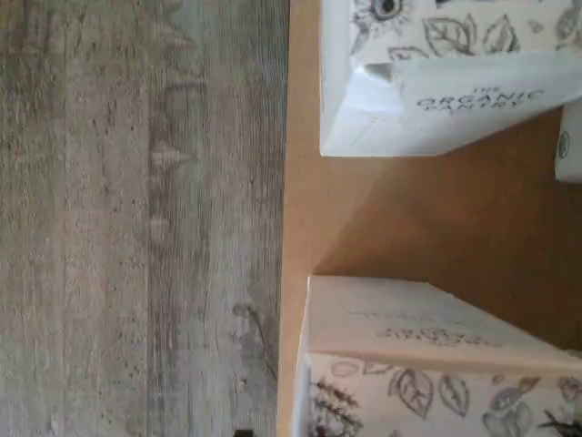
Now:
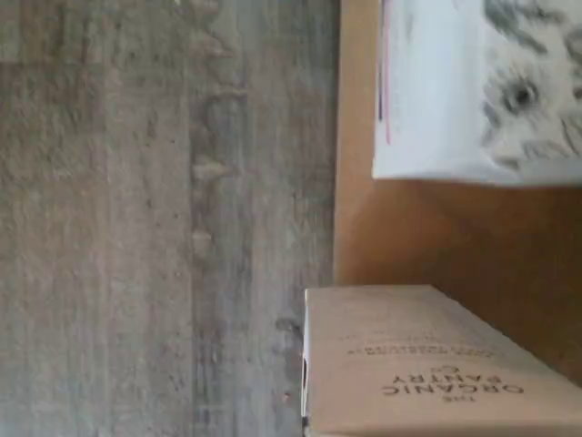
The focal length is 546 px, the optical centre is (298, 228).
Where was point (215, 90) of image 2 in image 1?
[175, 79]
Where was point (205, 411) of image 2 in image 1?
[161, 397]
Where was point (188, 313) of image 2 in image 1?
[145, 299]
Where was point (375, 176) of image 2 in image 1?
[322, 155]
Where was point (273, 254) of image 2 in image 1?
[230, 240]
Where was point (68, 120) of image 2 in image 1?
[29, 107]
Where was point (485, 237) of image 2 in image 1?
[428, 215]
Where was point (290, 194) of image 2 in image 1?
[247, 181]
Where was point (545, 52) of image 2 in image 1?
out of view
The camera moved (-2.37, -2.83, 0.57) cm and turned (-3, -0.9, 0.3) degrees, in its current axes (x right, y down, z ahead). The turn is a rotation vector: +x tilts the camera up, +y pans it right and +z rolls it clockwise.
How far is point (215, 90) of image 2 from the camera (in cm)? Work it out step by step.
In image 1: (175, 79)
Lens distortion: small
With the camera's turn undone = (175, 79) rotated by (3, 0.9, -0.3) degrees = (181, 49)
Parallax in y = 49 - 90 = -41 px
Pixels from centre = 49 - 228 = -179 px
Depth = (focal length · move down - pixels from centre · move ahead) / parallax = (546 · (-2.83) - (-179) · 0.57) / (-41) = (-1545.18 - (-102.03)) / (-41) = -1443.15 / (-41) = 35.2 cm
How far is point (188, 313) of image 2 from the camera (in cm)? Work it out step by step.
In image 1: (145, 299)
Lens distortion: small
With the camera's turn undone = (145, 299) rotated by (3, 0.9, -0.3) degrees = (155, 271)
Parallax in y = 271 - 313 = -42 px
Pixels from centre = 271 - 228 = 43 px
Depth = (focal length · move down - pixels from centre · move ahead) / parallax = (546 · (-2.83) - 43 · 0.57) / (-42) = (-1545.18 - 24.51) / (-42) = -1569.69 / (-42) = 37.4 cm
